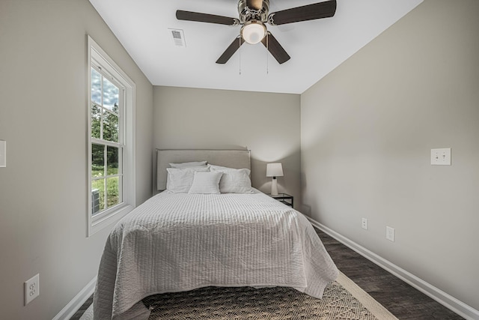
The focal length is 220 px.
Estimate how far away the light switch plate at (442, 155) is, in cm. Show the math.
Edge pixels: (430, 156), (451, 156)
Physical size: about 15.7 cm
Size in the image = 451 - 430 = 21 px
Distance from the camera = focal length * physical size / size in the image = 220 * 15.7 / 21 = 164.5 cm
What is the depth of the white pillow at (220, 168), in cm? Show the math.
Edge pixels: (208, 165), (236, 169)
Physical size: about 43.0 cm
Size in the image = sqrt((236 - 208)^2 + (169 - 165)^2) = 28 px
Distance from the camera = focal length * physical size / size in the image = 220 * 43.0 / 28 = 337.9 cm
